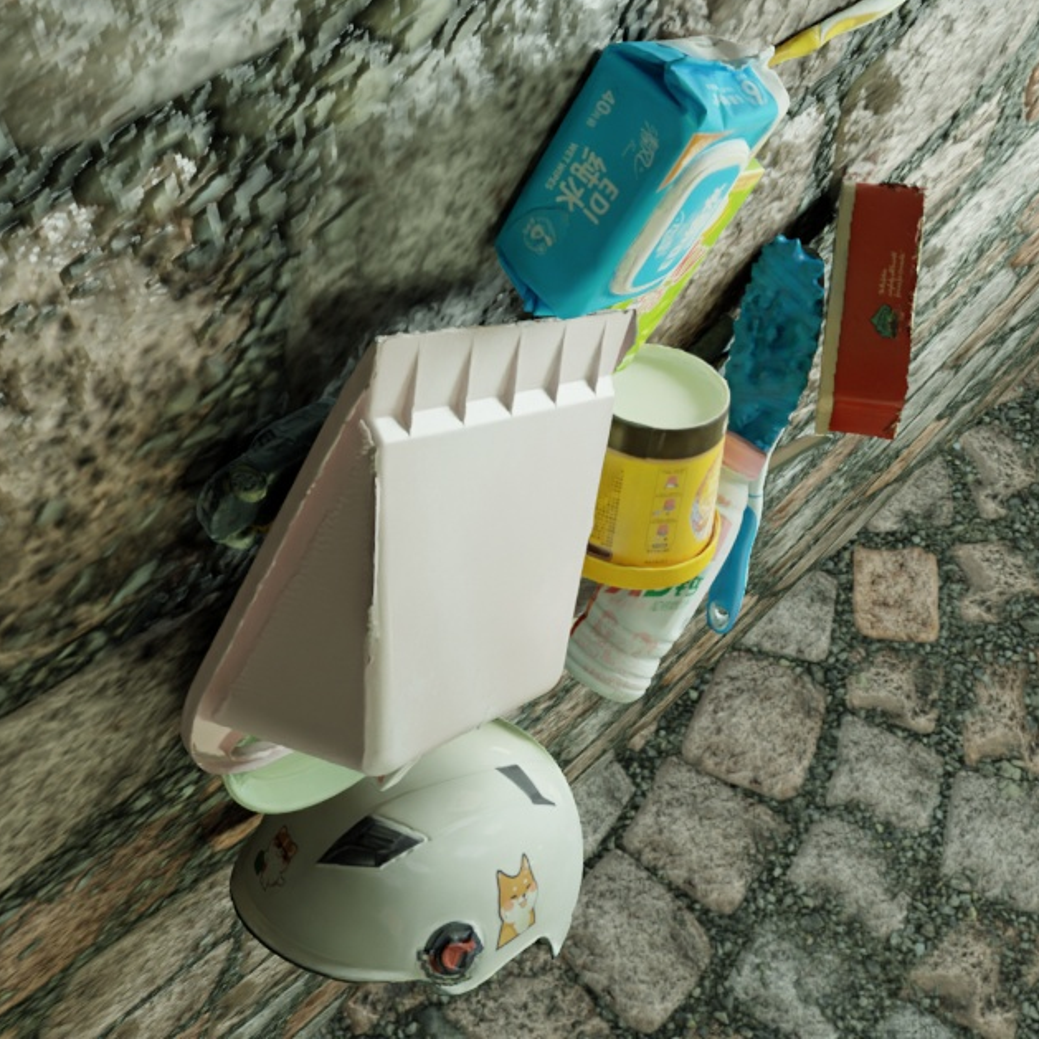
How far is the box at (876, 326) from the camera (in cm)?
105.3
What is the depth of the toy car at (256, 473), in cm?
66.4
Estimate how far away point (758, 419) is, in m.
1.064
